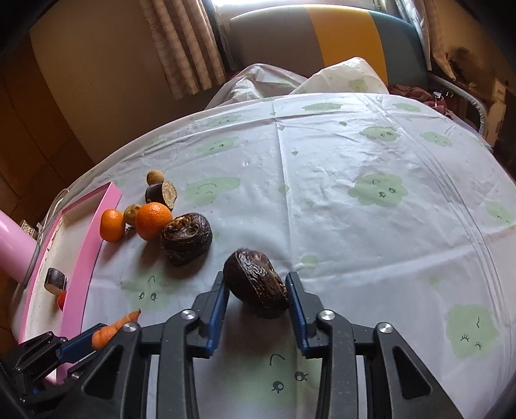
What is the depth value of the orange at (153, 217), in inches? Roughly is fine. 6 inches
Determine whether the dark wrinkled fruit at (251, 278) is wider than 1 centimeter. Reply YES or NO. YES
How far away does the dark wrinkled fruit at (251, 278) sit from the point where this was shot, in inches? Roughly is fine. 4 inches
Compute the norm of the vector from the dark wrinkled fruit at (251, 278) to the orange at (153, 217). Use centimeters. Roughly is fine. 11 centimeters
